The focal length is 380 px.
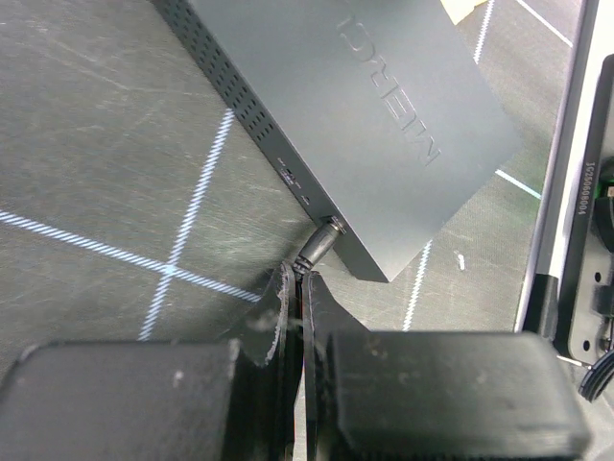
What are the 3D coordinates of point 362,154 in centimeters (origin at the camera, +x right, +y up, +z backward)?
(2.0, 2.9, -14.1)

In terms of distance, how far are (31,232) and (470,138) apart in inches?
6.68

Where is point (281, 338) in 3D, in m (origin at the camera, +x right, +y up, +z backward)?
(-0.006, -0.023, -0.083)

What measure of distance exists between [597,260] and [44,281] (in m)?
0.276

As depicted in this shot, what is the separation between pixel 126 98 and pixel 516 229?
0.203 meters

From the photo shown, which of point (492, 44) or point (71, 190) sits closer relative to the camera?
point (71, 190)

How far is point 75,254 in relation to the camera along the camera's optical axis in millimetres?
125

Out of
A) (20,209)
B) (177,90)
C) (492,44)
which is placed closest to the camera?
(20,209)

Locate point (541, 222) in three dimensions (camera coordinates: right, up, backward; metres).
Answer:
(0.138, 0.006, -0.221)

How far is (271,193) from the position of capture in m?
0.154

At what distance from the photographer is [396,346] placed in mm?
34

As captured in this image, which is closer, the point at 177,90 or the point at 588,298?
the point at 177,90

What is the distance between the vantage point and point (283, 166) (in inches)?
5.75

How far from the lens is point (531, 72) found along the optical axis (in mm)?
221

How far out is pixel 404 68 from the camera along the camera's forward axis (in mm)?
150

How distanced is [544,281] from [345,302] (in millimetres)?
133

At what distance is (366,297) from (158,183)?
99 mm

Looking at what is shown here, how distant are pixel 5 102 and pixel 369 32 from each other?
12.9 centimetres

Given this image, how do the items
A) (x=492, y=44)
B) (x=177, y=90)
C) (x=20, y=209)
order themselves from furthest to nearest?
(x=492, y=44)
(x=177, y=90)
(x=20, y=209)

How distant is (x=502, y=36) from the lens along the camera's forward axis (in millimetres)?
212

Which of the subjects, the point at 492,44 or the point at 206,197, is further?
the point at 492,44

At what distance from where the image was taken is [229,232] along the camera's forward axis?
0.146 meters

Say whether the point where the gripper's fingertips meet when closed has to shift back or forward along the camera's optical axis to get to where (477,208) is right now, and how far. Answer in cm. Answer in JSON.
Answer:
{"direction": "forward", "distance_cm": 4.9}

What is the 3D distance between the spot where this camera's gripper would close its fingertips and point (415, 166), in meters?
0.064

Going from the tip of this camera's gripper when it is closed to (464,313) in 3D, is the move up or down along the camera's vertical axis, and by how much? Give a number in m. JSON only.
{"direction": "down", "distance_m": 0.023}

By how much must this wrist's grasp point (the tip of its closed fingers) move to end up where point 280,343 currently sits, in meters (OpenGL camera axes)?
(-0.002, -0.005, 0.070)

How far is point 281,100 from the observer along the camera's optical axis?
130 mm
